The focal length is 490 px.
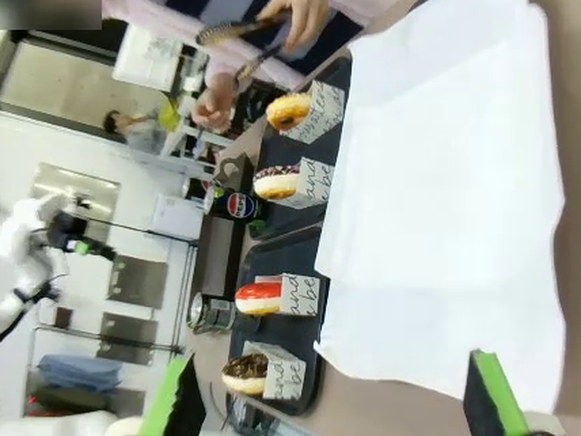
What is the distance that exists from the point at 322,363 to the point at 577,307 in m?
0.36

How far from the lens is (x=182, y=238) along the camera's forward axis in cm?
487.7

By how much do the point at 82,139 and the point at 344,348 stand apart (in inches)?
206.27

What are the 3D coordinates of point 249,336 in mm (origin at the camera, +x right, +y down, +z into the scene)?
(-73, 205, 840)

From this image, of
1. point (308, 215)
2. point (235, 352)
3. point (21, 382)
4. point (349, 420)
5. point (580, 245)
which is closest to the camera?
point (580, 245)

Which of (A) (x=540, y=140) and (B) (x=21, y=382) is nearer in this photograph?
(A) (x=540, y=140)

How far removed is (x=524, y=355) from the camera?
30.8 cm

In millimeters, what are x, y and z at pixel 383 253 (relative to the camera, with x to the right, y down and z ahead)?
(94, 36, 492)

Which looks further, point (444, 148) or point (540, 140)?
point (444, 148)

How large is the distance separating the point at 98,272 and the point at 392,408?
14.857ft

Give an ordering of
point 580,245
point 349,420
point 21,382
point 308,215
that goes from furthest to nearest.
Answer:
1. point 21,382
2. point 308,215
3. point 349,420
4. point 580,245

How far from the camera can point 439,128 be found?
466mm

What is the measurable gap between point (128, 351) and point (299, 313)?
4.25 meters

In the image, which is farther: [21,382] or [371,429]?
[21,382]

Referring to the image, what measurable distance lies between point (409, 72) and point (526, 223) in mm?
259

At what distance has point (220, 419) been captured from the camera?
45.71 inches

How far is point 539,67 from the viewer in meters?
0.33

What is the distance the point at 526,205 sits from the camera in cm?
34.5

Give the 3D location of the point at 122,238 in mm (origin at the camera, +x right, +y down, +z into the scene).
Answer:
(-1673, 200, 4715)

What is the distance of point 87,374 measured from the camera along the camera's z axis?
4.14 m

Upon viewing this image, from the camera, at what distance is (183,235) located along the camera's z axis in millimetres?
4595

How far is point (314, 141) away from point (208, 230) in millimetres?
518

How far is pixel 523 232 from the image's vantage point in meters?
0.34
